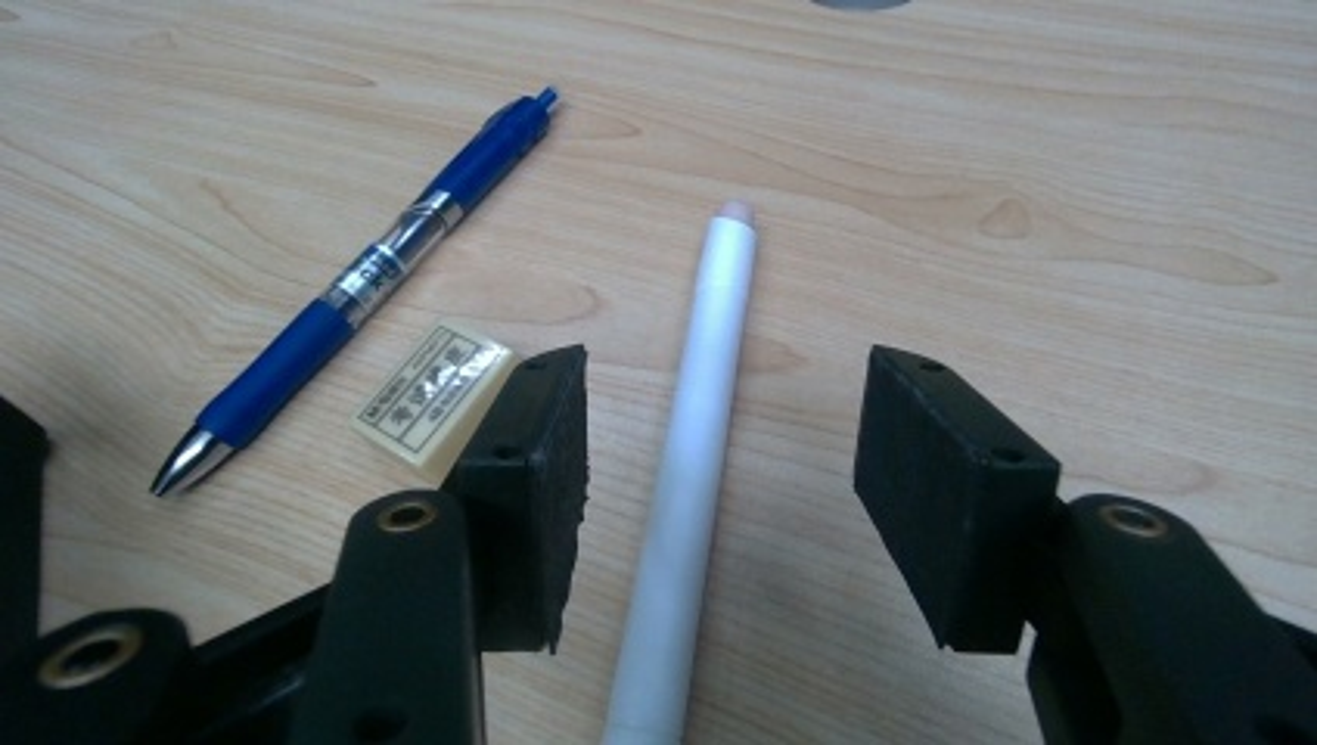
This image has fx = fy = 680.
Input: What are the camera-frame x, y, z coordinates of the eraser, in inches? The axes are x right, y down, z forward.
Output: [-2.0, 0.4, 5.5]
